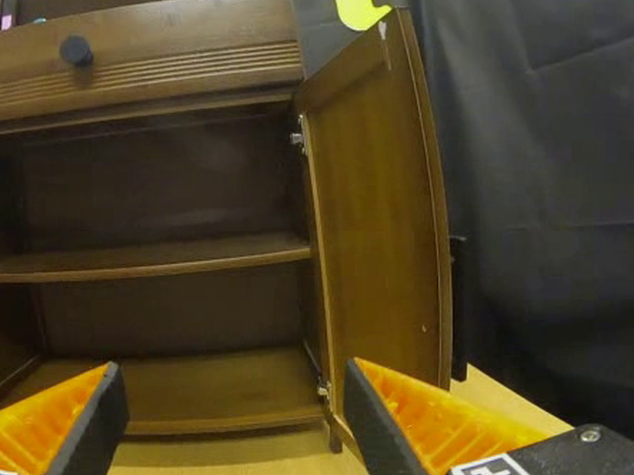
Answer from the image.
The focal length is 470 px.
Distance (the surface at 379,56, the surface at 89,221) ... 68.3cm
the surface at 420,169 to the surface at 321,63 straight line ... 98.6cm
the surface at 230,405 z distance from camera ... 64.7cm
distance camera to the surface at 321,63 ... 115.3cm
lens-to-surface at 379,56 distance ... 30.9cm
nearer to lens (the surface at 219,303 / the surface at 34,276) ... The surface at 34,276
